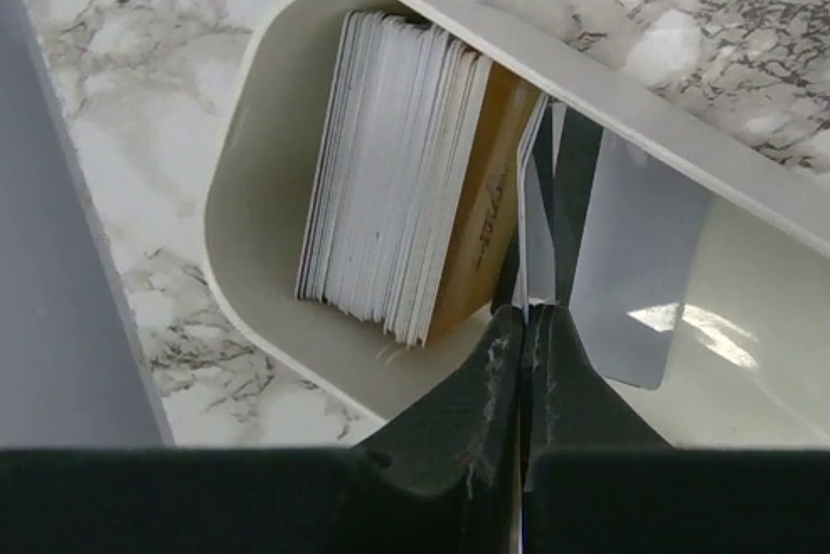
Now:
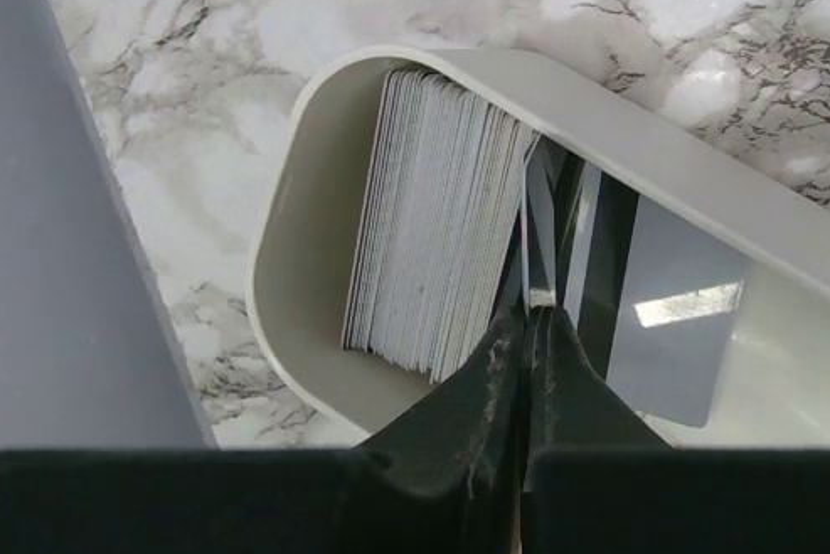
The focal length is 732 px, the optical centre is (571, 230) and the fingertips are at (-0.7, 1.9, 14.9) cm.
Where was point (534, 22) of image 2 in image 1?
out of view
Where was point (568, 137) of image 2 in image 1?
[534, 73]
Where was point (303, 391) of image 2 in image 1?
[256, 336]
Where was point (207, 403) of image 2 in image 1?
[158, 374]
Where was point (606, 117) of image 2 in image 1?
[572, 65]
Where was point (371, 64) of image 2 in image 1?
out of view
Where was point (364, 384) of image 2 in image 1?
[317, 333]
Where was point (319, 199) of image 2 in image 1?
[275, 139]
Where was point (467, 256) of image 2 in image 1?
[424, 198]
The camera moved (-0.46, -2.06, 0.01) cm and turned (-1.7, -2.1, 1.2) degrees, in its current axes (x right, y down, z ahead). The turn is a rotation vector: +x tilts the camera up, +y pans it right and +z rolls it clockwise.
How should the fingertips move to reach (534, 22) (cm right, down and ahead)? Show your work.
In image 1: out of view, so can't triangulate
Estimated depth ≈ 23.5 cm
Right of the camera = (x - centre x) · depth / focal length = (534 - 571) · 23.5 / 732 = -1.2 cm
Down from the camera = (y - centre y) · depth / focal length = (22 - 230) · 23.5 / 732 = -6.7 cm
From the fingertips = (right, down, depth) - fingertips = (-1.2, -6.7, 23.5) - (-0.7, 1.9, 14.9) = (-0.5, -8.6, 8.6) cm
Would the fingertips close on that exact spot? no
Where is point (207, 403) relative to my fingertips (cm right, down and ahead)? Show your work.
In image 1: (158, 374)
Lens distortion: small
Without the rotation = (158, 374) rotated by (1.7, 2.1, -1.2) degrees = (198, 357)
Disparity in y = 357 - 403 = -46 px
Pixels from centre = 357 - 230 = 127 px
Depth = (focal length · move down - pixels from centre · move ahead) / disparity = (732 · (-2.06) - 127 · 0.01) / (-46) = (-1507.92 - 1.27) / (-46) = -1509.19 / (-46) = 32.8 cm
Right of the camera = (x - centre x) · depth / focal length = (207 - 571) · 32.8 / 732 = -16.3 cm
Down from the camera = (y - centre y) · depth / focal length = (403 - 230) · 32.8 / 732 = 7.8 cm
From the fingertips = (right, down, depth) - fingertips = (-16.3, 7.8, 32.8) - (-0.7, 1.9, 14.9) = (-15.6, 5.9, 17.9) cm
Would the fingertips close on that exact spot? no
